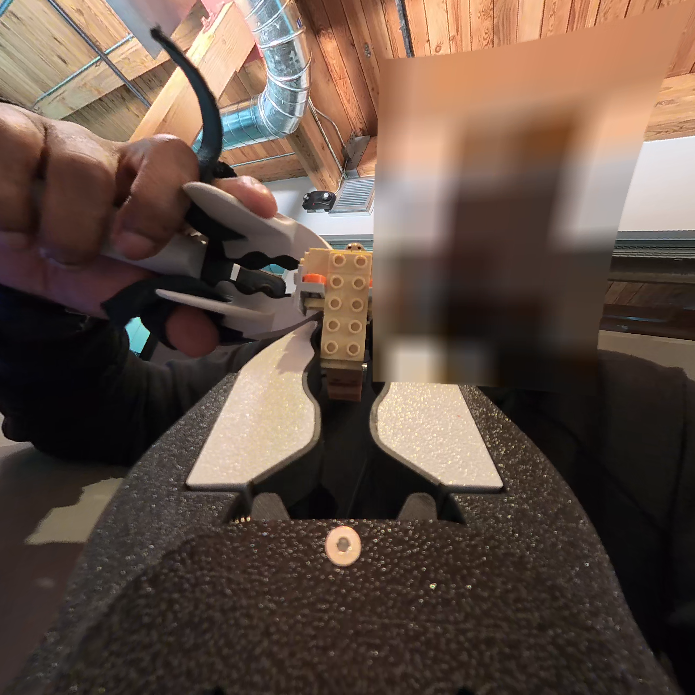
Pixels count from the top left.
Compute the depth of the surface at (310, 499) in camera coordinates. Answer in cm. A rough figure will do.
Roughly 32 cm.
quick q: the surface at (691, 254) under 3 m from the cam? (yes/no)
Yes.
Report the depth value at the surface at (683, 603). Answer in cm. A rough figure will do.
Roughly 18 cm.
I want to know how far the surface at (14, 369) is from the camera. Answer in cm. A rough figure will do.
Roughly 21 cm.
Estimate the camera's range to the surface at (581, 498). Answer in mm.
Roughly 231 mm.
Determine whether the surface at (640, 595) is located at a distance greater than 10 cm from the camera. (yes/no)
Yes.
